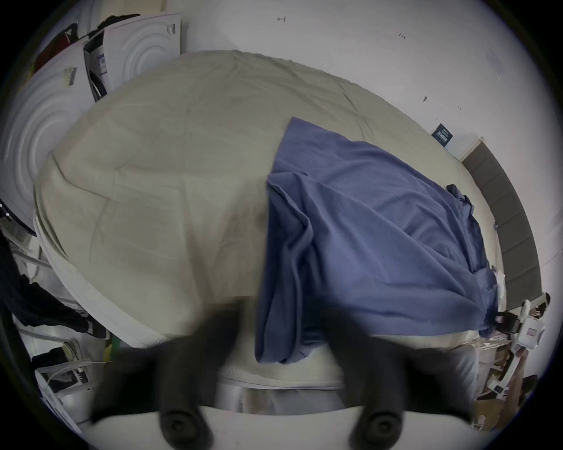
Compute the norm of the vector from the surface at (222,119) to the surface at (333,198). Give it in cm. A rough figure will do. Return JSON.

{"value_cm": 21}

How far is the surface at (403,193) located from the surface at (186,215), in cm? A rough figure will do. Return JSON.

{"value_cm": 30}

From the camera, how far is the surface at (186,215), in cm? A rough figure will do. Return JSON.

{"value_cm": 15}

Please tell me the depth of the surface at (232,102) as seen from the camera. Give it in cm. A rough figure will do. Return JSON.

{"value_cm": 25}

Find the distance between the surface at (171,214) and the camera. Give it in cm. A rough figure will do. Return JSON.

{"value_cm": 15}

